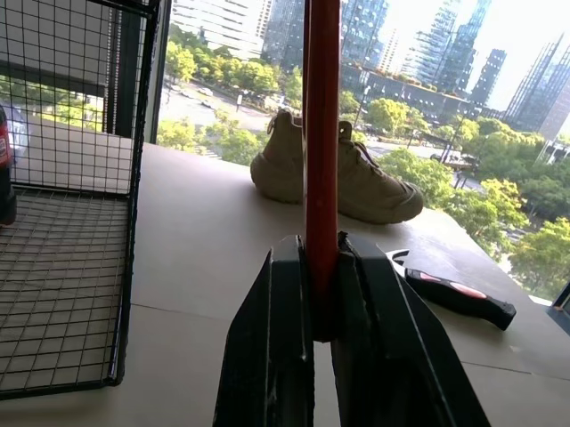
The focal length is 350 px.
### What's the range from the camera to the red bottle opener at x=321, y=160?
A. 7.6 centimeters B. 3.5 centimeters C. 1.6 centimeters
A. 7.6 centimeters

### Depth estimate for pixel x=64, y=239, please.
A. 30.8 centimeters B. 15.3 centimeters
A. 30.8 centimeters

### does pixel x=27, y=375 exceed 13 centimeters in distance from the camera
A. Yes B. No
A. Yes

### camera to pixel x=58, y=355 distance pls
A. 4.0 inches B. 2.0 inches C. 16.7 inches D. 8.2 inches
D. 8.2 inches

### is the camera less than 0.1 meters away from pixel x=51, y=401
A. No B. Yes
A. No

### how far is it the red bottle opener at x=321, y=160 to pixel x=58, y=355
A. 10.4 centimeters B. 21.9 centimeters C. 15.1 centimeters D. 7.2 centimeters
B. 21.9 centimeters

